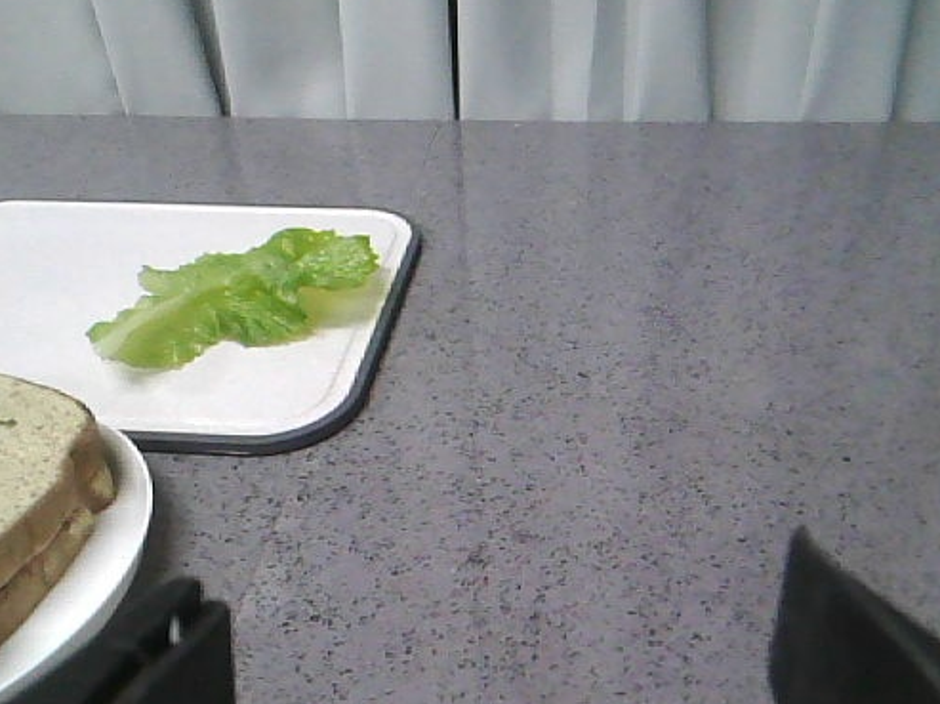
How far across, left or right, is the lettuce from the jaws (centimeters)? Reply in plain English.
Seen from the wrist camera, the lettuce is offset from the fingertips by 13.1 cm to the left.
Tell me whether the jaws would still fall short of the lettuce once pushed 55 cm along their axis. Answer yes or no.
no
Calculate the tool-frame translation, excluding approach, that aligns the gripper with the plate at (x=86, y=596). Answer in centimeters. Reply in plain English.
The in-plane displacement from the gripper axis to the plate at (x=86, y=596) amounts to 14.6 cm to the left and 12.2 cm down.
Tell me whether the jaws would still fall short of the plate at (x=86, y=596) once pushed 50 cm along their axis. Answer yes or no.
no
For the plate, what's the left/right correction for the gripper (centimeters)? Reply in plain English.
The side offset from the fingertips to the plate works out to 14.6 cm to the left.
